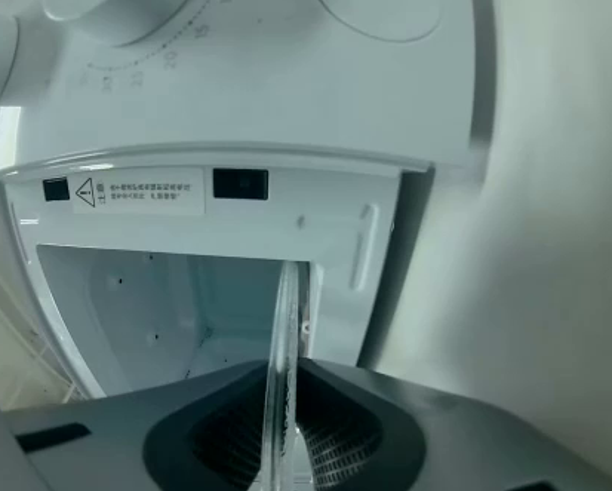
Input: Which is farther away in this picture, pixel column 390, row 401 or pixel column 231, row 269?
Output: Pixel column 231, row 269
Input: I want to know how far pixel column 325, row 189 is from the camera.
Output: ~3.4 inches
Input: 1 inch — is pixel column 421, row 432 closer than that to the camera? (yes/no)
Output: No
Input: is pixel column 418, row 199 nearer to camera compared to pixel column 439, row 381
(yes/no)
Output: No
Input: Guess how far pixel column 255, row 389 is from the lens.
Output: ~3.2 inches
